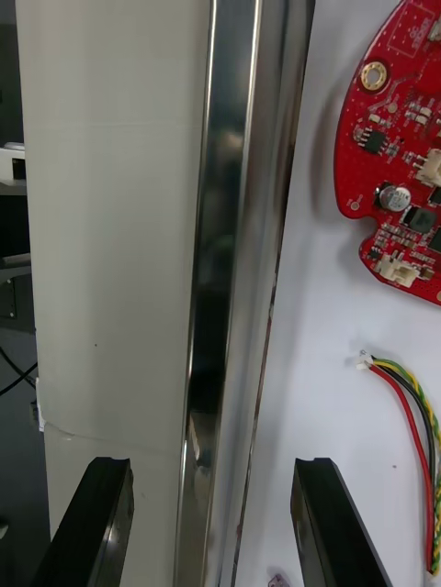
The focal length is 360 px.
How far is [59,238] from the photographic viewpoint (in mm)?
131

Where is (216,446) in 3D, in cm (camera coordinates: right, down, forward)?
(0.1, 4.6, 10.7)

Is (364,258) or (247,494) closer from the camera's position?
(364,258)

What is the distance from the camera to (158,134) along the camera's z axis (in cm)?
11.4

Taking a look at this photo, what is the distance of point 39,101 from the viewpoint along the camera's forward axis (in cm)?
11.8

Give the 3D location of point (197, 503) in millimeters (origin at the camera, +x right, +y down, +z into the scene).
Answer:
(-5, 68, 115)

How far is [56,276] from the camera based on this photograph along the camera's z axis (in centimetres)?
13.6

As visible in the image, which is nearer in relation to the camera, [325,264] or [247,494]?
[325,264]

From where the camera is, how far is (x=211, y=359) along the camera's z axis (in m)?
0.098

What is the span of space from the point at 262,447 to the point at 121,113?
129 mm

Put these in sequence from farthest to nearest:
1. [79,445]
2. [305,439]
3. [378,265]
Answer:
[79,445] → [305,439] → [378,265]

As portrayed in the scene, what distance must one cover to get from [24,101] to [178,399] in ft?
0.390

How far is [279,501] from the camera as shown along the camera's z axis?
0.147m

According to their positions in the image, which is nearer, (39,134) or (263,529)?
(39,134)

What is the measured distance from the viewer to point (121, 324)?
0.448ft

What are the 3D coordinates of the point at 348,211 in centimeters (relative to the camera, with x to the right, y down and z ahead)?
(3.7, -2.2, 9.8)

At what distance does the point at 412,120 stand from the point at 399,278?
4.0 cm

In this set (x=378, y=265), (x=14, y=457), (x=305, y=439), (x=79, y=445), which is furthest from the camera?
(x=14, y=457)

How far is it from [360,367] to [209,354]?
5.7 centimetres

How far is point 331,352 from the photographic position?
12.4 centimetres

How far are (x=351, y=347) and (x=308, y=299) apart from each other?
0.022 metres

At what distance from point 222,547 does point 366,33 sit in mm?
174

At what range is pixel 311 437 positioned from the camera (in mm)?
135
